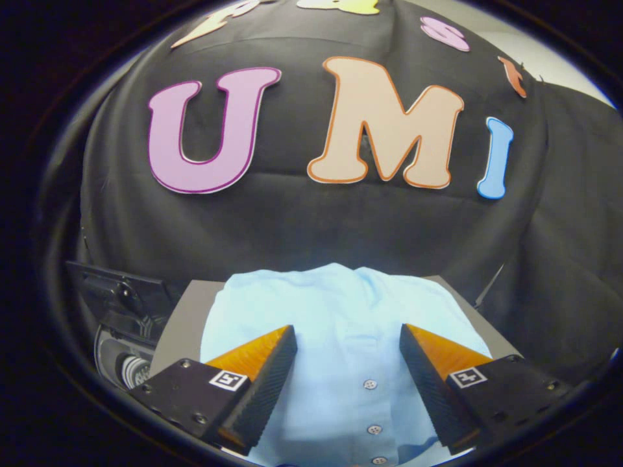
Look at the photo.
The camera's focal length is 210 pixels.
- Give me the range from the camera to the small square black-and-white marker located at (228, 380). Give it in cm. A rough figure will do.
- It's 7 cm away.
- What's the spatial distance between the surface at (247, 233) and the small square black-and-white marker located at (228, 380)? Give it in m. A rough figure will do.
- Approximately 0.39 m.
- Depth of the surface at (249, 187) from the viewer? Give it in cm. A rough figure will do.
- Its depth is about 39 cm.
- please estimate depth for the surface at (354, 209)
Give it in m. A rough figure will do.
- Estimated at 0.43 m.
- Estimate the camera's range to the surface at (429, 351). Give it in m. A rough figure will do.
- Around 0.09 m.
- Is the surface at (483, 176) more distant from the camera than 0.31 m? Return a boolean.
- true
